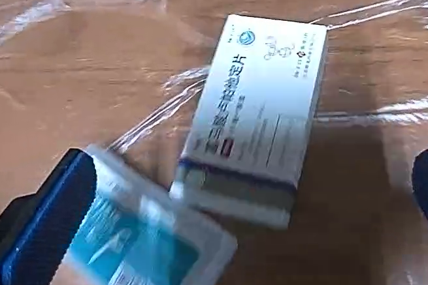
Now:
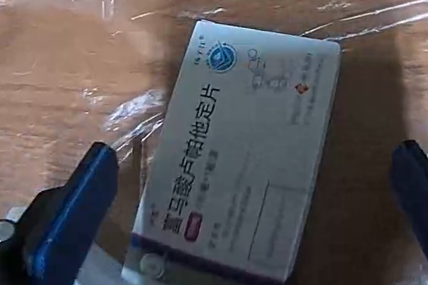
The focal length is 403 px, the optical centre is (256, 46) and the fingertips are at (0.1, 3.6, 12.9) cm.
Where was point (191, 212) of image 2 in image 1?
[226, 137]
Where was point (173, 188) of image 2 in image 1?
[213, 123]
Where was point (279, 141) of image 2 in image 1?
[286, 89]
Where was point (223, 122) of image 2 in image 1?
[248, 78]
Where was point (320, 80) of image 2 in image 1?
[313, 48]
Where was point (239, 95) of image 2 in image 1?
[259, 60]
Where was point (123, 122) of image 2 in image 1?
[172, 89]
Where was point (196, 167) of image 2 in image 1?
[229, 107]
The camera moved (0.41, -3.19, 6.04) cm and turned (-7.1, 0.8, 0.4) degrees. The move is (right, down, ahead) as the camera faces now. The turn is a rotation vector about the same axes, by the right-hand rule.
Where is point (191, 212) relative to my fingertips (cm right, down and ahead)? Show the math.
In image 1: (226, 137)
Lens distortion: large, but it mostly cancels out here
Without the rotation = (226, 137) rotated by (7.1, -0.8, -0.4) degrees = (221, 86)
Shift in y = 86 - 212 = -126 px
Pixels from centre = 86 - 46 = 40 px
Depth = (focal length * move down - pixels from centre * move ahead) / shift = (403 * (-3.19) - 40 * 6.04) / (-126) = (-1285.57 - 241.6) / (-126) = -1527.17 / (-126) = 12.1 cm
Right of the camera: about -2.1 cm
Down from the camera: about 5.4 cm
Offset = (right, down, depth) - fingertips = (-2.1, 5.4, 12.1) - (0.1, 3.6, 12.9) = (-2.2, 1.8, -0.8) cm
Between the fingers? maybe
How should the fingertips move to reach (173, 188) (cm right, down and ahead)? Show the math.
In image 1: (213, 123)
Lens distortion: large, but it mostly cancels out here
Without the rotation = (213, 123) rotated by (7.1, -0.8, -0.4) degrees = (208, 73)
Shift in y = 73 - 188 = -115 px
Pixels from centre = 73 - 46 = 27 px
Depth = (focal length * move down - pixels from centre * move ahead) / shift = (403 * (-3.19) - 27 * 6.04) / (-115) = (-1285.57 - 163.08) / (-115) = -1448.65 / (-115) = 12.6 cm
Right of the camera: about -2.8 cm
Down from the camera: about 4.7 cm
Offset = (right, down, depth) - fingertips = (-2.8, 4.7, 12.6) - (0.1, 3.6, 12.9) = (-2.9, 1.1, -0.3) cm
Between the fingers? maybe
